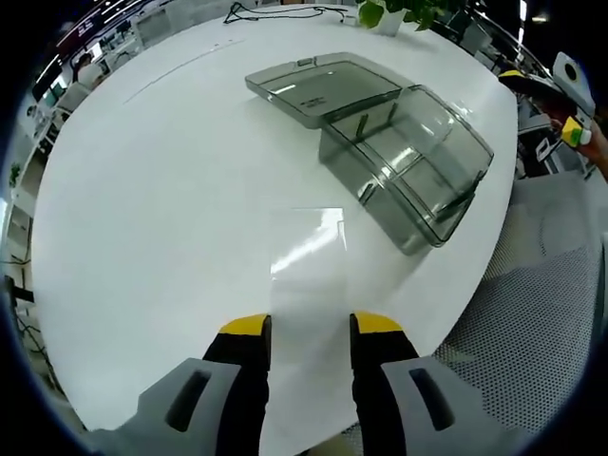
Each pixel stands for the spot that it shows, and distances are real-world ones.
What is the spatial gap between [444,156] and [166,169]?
29.8 centimetres

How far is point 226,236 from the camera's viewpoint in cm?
13.9

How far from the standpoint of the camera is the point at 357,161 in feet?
0.393

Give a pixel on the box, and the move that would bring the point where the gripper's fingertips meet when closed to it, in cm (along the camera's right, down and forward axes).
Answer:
(408, 161), offset (9.5, -12.3, 5.7)

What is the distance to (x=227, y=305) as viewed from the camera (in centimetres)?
12.2

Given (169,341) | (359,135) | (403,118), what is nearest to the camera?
(169,341)

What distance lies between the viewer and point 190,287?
4.87 inches

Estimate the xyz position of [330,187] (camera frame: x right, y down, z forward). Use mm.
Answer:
(17, -31, 157)

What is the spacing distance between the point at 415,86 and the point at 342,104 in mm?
102

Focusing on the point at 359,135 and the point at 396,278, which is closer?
the point at 396,278

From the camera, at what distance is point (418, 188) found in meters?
0.163

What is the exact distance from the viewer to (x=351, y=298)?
13.0 centimetres

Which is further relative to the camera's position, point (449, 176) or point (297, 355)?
point (449, 176)

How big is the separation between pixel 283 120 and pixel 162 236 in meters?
0.157

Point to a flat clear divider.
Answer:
(307,241)

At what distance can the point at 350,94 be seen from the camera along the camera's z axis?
0.541 feet

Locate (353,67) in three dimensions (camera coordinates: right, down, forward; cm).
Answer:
(5.9, -20.7, 19.6)

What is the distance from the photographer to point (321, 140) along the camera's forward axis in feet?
0.463
